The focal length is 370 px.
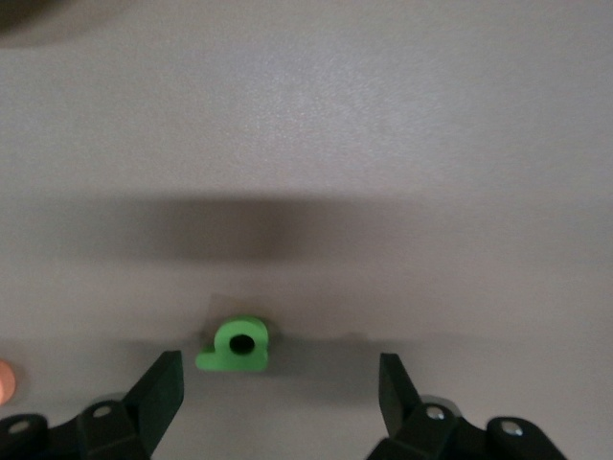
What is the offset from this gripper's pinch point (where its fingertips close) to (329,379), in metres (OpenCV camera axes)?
(0.021, 0.012, 0.017)

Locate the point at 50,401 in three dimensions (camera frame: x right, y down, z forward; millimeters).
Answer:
(-126, 83, 179)

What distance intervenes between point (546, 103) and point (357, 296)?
0.396 ft

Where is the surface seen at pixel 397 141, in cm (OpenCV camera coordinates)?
(3.9, -4.0, 16.4)

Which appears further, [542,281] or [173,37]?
[542,281]

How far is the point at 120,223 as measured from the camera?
167mm

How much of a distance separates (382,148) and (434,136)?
0.077ft

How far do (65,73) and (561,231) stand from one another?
9.14 inches

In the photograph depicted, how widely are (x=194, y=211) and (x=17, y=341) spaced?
0.350 ft

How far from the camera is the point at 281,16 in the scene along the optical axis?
0.155 m

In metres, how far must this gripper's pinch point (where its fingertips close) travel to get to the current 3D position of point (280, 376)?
0.020

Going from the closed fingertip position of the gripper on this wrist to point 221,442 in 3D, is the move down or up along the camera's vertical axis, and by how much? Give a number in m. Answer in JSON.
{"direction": "down", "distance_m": 0.046}

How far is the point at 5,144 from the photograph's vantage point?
0.160m

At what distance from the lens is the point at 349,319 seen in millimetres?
176

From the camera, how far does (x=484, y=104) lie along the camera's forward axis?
162mm

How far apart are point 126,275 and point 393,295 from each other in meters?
0.124

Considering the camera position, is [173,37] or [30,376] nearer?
[173,37]

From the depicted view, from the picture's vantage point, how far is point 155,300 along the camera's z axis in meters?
0.173

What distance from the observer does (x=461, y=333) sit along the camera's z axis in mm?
178

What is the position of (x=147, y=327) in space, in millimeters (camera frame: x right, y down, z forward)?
(-77, 45, 175)

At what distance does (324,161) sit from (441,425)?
0.359ft

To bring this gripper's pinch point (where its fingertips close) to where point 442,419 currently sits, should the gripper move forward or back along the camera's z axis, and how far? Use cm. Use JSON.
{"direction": "back", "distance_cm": 6.0}

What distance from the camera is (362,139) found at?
16.3 cm

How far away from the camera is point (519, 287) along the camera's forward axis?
0.175 metres
